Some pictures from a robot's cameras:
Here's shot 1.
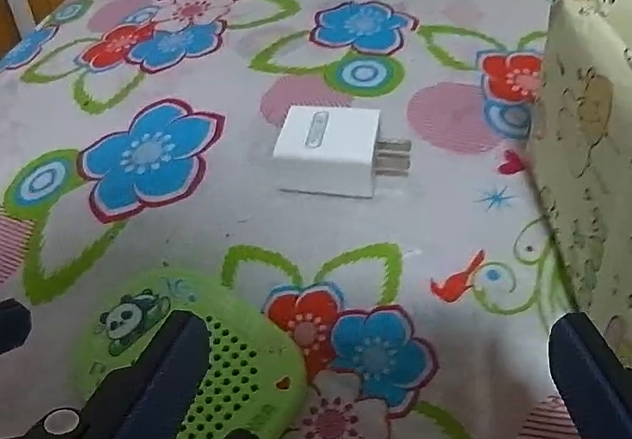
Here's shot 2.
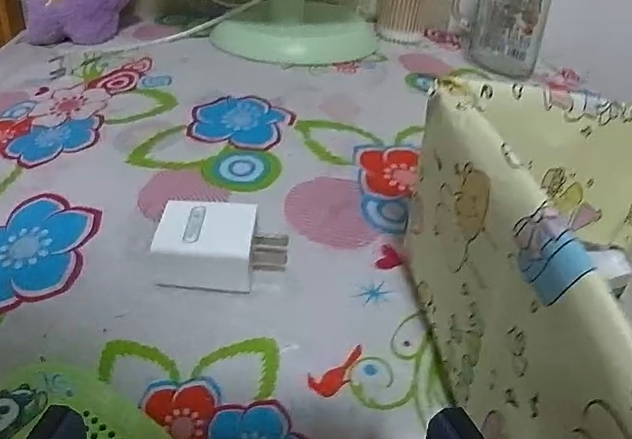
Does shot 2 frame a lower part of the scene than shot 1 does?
No.
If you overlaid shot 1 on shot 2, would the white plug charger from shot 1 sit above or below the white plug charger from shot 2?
Above.
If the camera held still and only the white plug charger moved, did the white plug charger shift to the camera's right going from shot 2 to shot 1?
Yes.
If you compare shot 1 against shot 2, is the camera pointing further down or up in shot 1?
Down.
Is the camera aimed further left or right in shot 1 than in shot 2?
Left.
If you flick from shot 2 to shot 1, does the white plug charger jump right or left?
Right.
